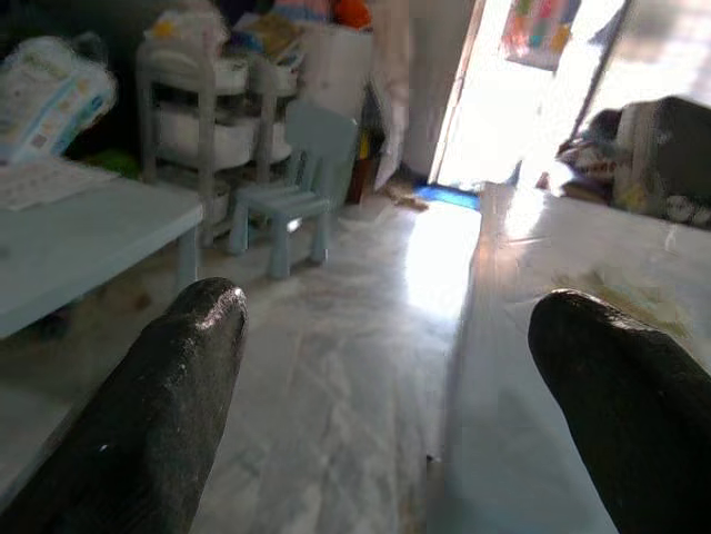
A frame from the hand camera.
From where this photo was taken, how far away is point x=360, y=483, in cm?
That's 104 centimeters.
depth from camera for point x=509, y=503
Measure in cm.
21 centimeters.
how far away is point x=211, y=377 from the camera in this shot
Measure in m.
Point x=211, y=377 sits about 0.08 meters away.
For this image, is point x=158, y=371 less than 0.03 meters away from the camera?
No.
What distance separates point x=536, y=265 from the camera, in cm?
The depth is 50 centimeters.
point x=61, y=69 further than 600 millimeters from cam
Yes.
